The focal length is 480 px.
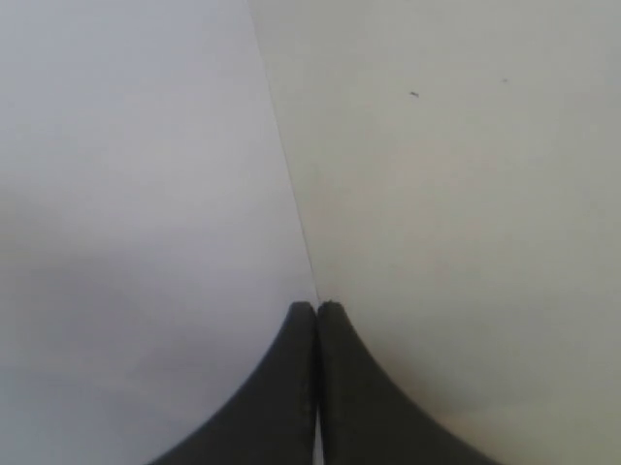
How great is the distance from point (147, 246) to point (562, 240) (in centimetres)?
11.3

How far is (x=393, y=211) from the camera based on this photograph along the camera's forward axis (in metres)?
0.134

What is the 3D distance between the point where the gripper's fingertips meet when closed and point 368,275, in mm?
23

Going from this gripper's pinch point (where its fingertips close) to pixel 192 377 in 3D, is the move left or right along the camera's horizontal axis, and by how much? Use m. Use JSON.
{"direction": "left", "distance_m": 0.033}

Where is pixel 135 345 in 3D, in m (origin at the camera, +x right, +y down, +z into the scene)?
(-0.047, 0.036, 0.129)

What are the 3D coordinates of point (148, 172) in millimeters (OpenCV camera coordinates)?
(-46, -11, 137)

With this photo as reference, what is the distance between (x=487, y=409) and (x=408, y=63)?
0.098 metres

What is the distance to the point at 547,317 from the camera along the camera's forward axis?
5.00 inches

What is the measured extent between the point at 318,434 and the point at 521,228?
7.7 centimetres

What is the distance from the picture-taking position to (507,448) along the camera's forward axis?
0.122 meters

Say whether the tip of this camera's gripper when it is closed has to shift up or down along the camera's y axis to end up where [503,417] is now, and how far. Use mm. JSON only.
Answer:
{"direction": "down", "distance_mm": 21}

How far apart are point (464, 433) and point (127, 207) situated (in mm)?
108

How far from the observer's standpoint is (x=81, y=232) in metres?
0.135

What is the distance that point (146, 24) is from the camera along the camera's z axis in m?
0.146

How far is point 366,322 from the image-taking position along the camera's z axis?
0.129 meters

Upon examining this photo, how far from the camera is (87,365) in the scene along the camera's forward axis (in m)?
0.128

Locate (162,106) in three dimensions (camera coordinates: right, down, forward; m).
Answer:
(-0.043, -0.031, 0.141)

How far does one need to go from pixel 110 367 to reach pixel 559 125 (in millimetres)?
140

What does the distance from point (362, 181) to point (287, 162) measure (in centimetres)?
2.2

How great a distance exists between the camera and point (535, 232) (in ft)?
0.430

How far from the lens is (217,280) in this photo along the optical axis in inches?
5.17

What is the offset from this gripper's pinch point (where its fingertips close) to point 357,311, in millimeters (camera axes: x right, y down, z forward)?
(11, -5, 9)
